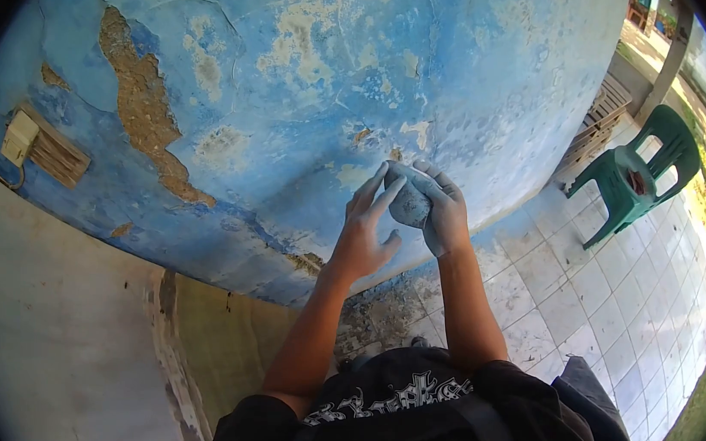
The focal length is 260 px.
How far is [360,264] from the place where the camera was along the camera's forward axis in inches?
14.87

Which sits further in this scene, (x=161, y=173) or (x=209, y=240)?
(x=209, y=240)

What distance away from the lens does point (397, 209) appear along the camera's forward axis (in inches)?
15.85

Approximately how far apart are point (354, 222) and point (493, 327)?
28.2 cm

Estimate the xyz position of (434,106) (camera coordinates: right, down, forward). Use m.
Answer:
(0.170, -0.244, 0.505)

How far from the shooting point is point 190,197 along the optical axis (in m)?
0.438

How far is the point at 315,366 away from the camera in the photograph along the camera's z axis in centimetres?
34.0

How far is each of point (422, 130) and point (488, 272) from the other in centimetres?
113.8

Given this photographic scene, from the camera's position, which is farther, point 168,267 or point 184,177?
point 168,267

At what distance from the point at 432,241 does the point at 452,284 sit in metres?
0.072

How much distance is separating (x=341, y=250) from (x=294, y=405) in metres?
0.240

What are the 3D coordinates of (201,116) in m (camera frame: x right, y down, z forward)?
(-0.226, -0.159, 0.328)

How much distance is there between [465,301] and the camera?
14.23 inches

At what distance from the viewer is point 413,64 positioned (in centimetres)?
40.2

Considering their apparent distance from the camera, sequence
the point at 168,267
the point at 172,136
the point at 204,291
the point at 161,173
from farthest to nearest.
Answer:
the point at 204,291 → the point at 168,267 → the point at 161,173 → the point at 172,136

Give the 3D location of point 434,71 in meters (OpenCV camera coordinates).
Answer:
(0.150, -0.283, 0.423)

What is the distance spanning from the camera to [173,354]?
468 mm

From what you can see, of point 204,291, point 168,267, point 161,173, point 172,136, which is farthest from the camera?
point 204,291

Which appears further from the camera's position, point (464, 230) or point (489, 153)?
point (489, 153)

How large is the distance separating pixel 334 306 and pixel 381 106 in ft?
1.195

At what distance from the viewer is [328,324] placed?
0.371 m

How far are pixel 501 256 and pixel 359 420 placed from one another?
145.9 centimetres

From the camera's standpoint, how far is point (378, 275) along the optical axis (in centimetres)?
133.2
